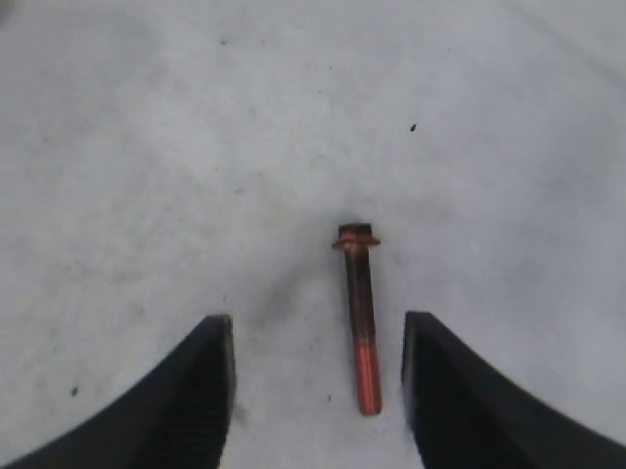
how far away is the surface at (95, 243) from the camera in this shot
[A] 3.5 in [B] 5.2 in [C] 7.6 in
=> C
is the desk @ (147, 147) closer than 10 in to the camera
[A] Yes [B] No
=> A
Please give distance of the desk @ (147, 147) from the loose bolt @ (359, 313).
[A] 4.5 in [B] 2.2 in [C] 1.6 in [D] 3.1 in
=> A
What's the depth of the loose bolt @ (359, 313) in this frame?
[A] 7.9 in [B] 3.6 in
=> A
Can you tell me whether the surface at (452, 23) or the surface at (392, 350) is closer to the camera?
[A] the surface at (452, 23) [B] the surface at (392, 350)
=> B
